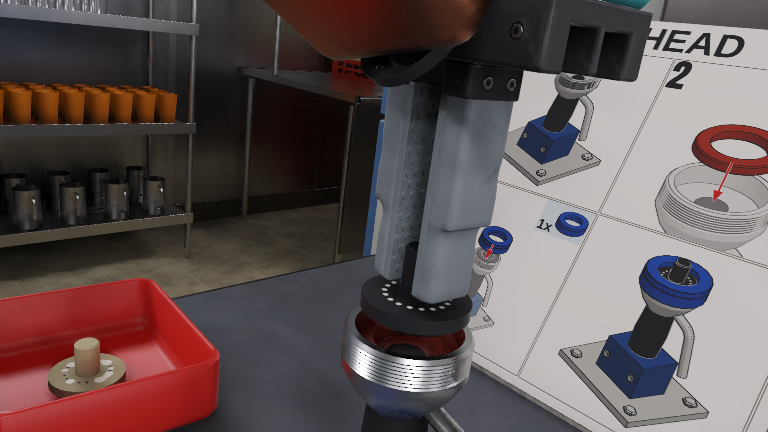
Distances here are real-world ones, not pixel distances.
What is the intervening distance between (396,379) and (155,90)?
103.95 inches

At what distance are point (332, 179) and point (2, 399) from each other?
3443 mm

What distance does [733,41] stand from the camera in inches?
16.84

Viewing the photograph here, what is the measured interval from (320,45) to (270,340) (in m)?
0.313

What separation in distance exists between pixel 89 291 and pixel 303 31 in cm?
31.3

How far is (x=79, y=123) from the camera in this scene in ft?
7.467

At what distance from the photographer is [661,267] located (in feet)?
1.303

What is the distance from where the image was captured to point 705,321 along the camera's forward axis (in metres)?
0.370

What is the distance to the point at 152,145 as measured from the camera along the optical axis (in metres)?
2.911

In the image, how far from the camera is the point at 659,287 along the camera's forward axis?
39.3 cm

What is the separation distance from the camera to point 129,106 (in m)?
2.380

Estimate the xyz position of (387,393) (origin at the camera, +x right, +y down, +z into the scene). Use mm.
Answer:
(1, 64, 217)

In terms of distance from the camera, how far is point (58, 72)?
8.327 ft

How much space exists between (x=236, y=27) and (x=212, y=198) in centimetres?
89.7

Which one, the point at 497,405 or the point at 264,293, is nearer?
the point at 497,405

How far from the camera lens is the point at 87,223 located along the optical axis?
242.6 centimetres

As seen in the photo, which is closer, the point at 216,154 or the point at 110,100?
the point at 110,100

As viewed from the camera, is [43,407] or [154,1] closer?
[43,407]

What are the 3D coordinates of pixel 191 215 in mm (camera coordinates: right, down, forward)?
(-850, -2, 2649)

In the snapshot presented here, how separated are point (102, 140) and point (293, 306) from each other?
8.448ft

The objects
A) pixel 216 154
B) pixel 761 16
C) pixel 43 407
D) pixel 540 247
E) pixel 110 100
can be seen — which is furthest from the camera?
pixel 216 154

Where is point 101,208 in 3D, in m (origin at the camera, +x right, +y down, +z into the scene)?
(-1.232, -0.033, 2.617)

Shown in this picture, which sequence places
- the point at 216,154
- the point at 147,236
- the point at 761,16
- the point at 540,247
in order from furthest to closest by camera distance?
the point at 216,154 → the point at 147,236 → the point at 761,16 → the point at 540,247
